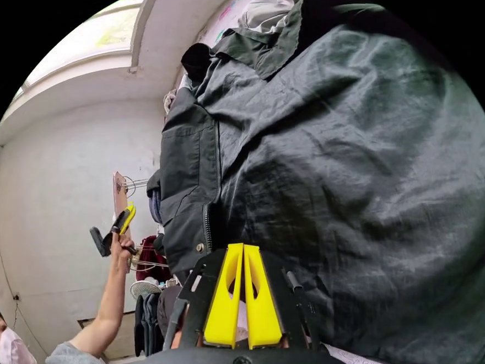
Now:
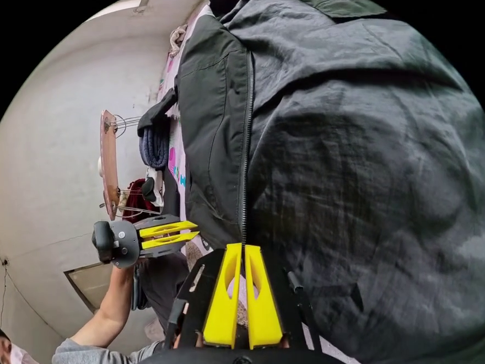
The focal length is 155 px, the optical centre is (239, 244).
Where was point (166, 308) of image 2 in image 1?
hidden
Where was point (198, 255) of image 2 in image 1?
hidden
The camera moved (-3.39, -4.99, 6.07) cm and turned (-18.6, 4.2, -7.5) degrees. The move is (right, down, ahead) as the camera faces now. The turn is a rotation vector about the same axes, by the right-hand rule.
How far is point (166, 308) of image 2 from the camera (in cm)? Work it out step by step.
Match in image 1: hidden, so can't triangulate
Depth ≈ 42.3 cm
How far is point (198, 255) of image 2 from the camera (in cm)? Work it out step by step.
Match in image 1: hidden, so can't triangulate
Depth ≈ 45.6 cm
